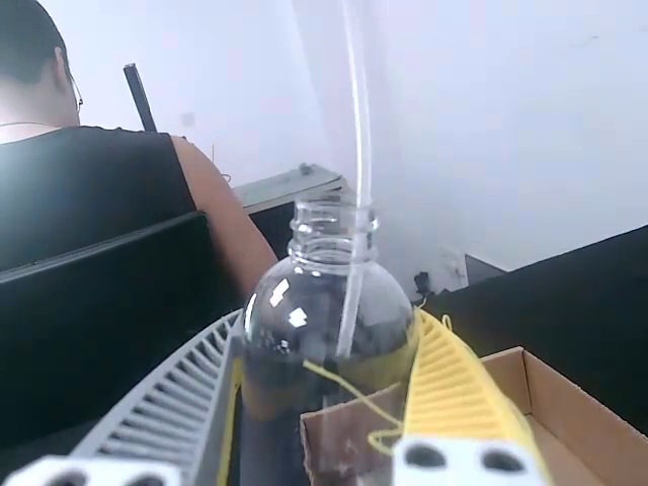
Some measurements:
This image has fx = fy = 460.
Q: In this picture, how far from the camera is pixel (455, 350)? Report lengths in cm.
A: 10.3 cm.
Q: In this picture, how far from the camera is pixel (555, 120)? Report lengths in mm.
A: 867 mm.
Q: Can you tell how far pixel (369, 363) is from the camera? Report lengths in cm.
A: 10.0 cm.
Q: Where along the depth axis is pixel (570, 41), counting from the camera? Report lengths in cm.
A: 77.7 cm.
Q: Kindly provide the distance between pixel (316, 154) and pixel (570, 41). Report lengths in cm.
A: 106.2 cm.
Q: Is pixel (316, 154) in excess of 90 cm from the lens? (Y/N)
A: Y.
